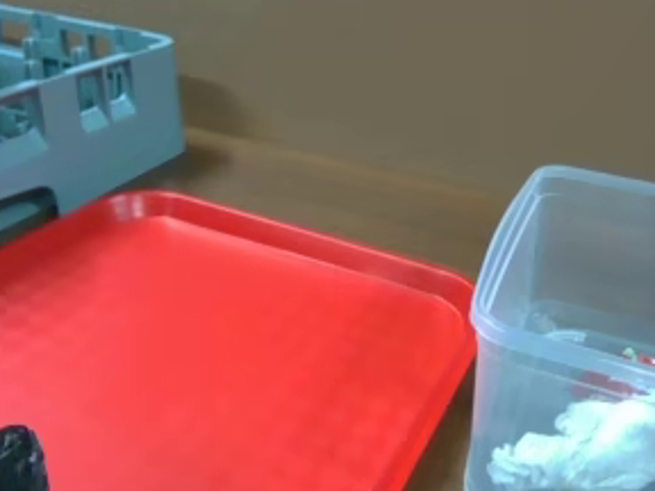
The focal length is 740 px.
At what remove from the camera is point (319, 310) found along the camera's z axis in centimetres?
45.5

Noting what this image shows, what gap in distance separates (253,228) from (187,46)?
0.253 m

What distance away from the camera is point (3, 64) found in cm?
72.0

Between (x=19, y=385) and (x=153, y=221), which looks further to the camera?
(x=153, y=221)

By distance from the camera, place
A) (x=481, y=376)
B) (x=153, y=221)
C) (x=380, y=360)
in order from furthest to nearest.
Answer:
1. (x=153, y=221)
2. (x=380, y=360)
3. (x=481, y=376)

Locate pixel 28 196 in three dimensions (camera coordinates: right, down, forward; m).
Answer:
(-0.205, -0.035, 0.532)

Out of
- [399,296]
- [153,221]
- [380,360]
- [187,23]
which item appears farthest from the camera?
[187,23]

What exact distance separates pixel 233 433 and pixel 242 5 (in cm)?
41.5

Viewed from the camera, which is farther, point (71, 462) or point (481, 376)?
point (71, 462)

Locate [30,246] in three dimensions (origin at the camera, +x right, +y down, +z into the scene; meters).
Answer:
(-0.188, 0.000, 0.492)

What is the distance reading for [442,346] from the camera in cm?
42.6

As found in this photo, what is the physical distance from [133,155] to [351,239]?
0.655 feet

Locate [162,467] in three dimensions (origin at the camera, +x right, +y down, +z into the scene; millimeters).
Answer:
(-72, 98, 344)

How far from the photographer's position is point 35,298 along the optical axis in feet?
1.495

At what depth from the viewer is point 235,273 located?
49.0 centimetres

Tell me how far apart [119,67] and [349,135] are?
0.657 feet

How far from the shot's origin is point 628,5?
1.659ft

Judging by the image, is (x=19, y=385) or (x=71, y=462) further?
(x=19, y=385)

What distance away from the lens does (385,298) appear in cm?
46.8

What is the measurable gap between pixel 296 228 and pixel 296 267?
3.3cm

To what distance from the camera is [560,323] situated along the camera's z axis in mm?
438

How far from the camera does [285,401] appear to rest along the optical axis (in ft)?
1.255
